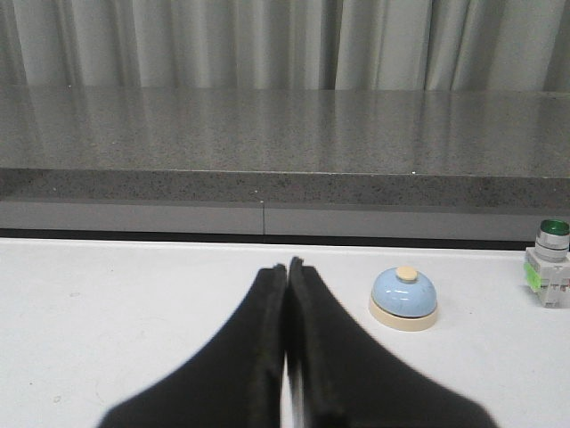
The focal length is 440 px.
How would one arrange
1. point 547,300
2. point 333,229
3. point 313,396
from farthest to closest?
point 333,229 → point 547,300 → point 313,396

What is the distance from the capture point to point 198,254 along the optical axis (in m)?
0.521

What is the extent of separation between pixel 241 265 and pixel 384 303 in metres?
0.172

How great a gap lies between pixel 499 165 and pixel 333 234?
21.4cm

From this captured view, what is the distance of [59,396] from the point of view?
1.075 ft

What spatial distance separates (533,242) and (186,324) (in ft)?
1.332

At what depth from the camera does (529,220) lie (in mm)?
508

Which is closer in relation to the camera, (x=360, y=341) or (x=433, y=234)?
(x=360, y=341)

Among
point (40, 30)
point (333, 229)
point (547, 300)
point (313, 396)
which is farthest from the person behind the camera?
point (40, 30)

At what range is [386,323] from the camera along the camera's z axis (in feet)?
1.314

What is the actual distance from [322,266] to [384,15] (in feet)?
2.525

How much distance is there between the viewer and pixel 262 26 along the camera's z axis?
1.059 meters

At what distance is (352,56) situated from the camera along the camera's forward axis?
1.078 meters

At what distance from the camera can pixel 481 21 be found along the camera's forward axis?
1037 millimetres

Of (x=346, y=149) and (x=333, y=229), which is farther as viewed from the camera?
(x=346, y=149)

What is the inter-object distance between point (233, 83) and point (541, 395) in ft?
3.269

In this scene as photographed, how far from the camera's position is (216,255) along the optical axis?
1.703 ft

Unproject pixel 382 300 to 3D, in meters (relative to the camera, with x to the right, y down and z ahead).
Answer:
(0.089, 0.098, 0.403)

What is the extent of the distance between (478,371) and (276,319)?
0.322 meters

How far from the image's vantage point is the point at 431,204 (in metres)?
0.506

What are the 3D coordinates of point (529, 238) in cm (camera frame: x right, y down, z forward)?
(28.7, 5.2, 51.9)

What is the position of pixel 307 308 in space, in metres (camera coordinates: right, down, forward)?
(0.005, 0.024, 0.093)

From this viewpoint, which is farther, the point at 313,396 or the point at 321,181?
the point at 321,181
